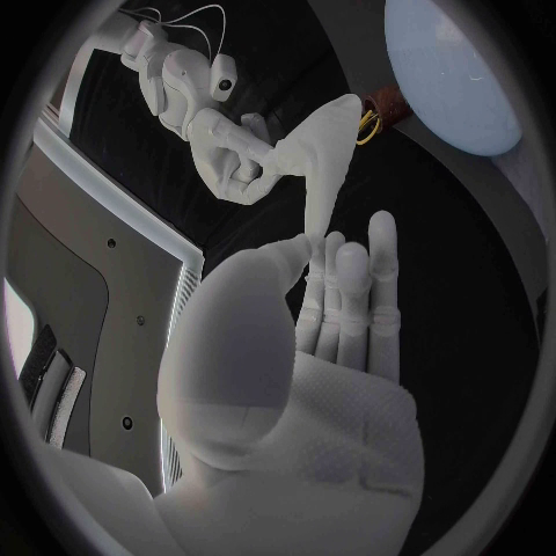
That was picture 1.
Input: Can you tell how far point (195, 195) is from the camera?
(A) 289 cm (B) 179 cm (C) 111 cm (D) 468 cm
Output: C
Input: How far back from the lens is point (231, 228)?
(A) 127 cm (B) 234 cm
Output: A
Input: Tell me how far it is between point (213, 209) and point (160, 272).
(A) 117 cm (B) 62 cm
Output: B
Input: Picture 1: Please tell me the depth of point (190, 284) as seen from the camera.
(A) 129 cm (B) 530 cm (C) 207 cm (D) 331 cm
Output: A
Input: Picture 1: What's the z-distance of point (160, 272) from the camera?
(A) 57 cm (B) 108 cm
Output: B
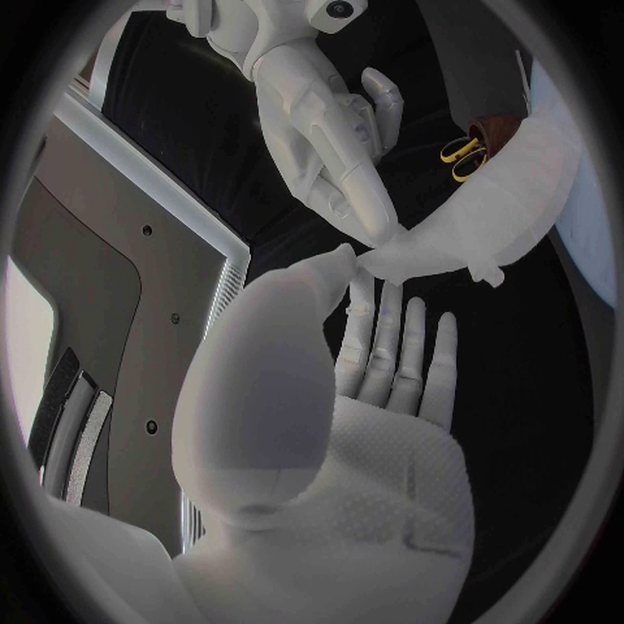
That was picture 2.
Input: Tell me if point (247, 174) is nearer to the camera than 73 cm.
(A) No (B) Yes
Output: A
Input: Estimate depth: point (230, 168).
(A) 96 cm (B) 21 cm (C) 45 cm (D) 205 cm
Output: A
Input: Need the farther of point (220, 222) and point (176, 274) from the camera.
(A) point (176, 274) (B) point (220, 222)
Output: B
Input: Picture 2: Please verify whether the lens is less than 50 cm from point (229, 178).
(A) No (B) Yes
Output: A
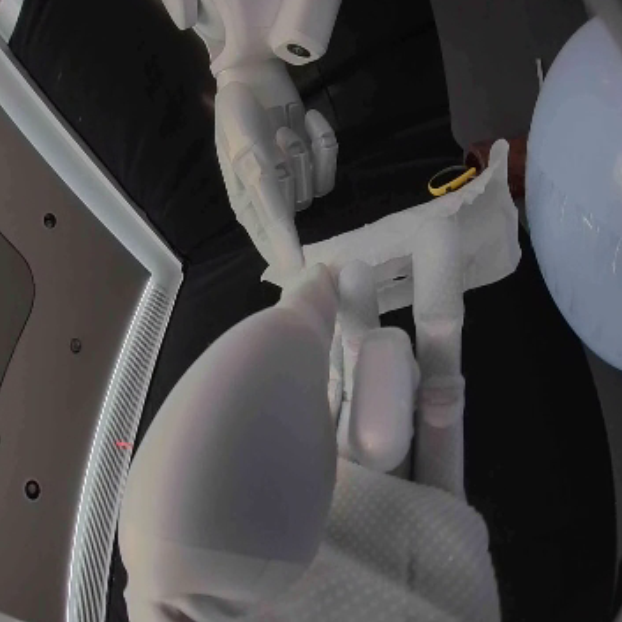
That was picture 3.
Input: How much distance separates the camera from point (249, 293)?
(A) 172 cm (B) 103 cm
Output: B
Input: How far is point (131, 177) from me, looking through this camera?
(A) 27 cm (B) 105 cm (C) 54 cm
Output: B
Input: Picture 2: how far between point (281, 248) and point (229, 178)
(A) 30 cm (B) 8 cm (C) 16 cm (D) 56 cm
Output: D
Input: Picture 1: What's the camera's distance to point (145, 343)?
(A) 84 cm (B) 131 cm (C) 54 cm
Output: A
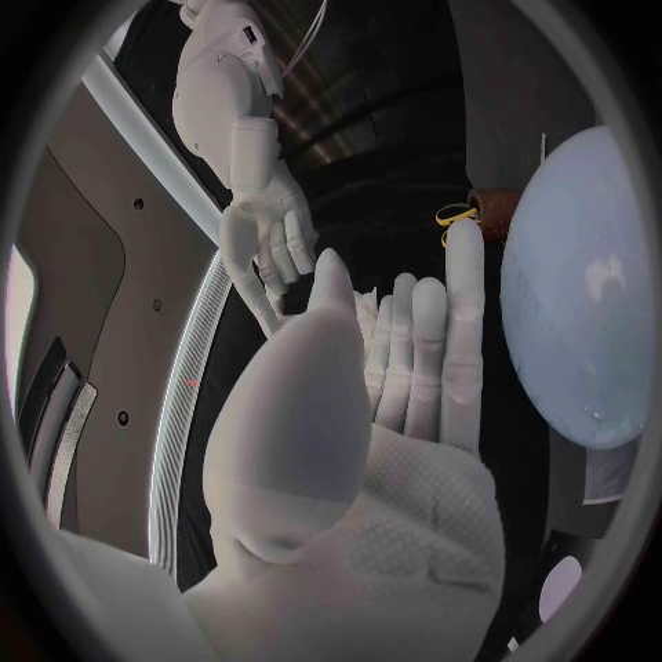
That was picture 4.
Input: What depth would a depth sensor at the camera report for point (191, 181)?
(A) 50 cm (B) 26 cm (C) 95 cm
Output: C
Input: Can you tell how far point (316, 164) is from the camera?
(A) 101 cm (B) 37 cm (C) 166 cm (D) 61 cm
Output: A
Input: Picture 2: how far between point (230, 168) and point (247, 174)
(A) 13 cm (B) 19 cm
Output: A
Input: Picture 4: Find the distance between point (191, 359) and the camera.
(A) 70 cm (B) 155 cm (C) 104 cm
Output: C
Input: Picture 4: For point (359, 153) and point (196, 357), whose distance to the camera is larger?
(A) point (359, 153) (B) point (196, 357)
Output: B
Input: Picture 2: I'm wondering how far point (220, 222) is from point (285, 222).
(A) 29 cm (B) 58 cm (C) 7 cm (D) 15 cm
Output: B
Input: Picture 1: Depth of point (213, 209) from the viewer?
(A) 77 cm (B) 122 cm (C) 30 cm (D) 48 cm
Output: B
